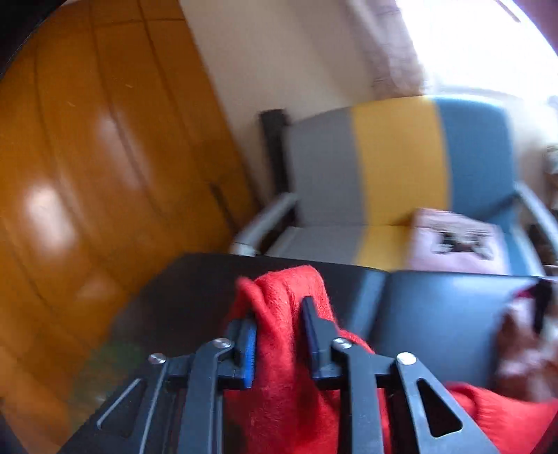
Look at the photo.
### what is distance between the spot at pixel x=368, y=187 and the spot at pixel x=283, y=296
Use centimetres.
92.5

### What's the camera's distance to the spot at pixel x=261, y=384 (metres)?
0.081

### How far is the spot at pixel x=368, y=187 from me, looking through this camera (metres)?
0.889

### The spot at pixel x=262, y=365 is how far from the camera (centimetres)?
8.5

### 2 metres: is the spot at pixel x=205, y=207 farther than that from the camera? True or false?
False.

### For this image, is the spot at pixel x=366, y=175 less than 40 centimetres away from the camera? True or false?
False.

